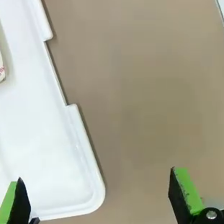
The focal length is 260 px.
The camera is separated from the white tray seen at (32,145) by 40.2 cm.
From the viewpoint of this photo, the surface at (27,96) is 38.3 cm away.
Measured point to point, the white tray seen at (32,145) and the surface at (40,149) are 1.5 cm apart.
Along the camera's viewing axis, the surface at (1,123) is 39.5 cm out.
As the crow flies, the surface at (83,0) to the surface at (64,153) is 23.5 cm.
Along the camera's viewing axis, the surface at (40,149) is 40.3 cm out.
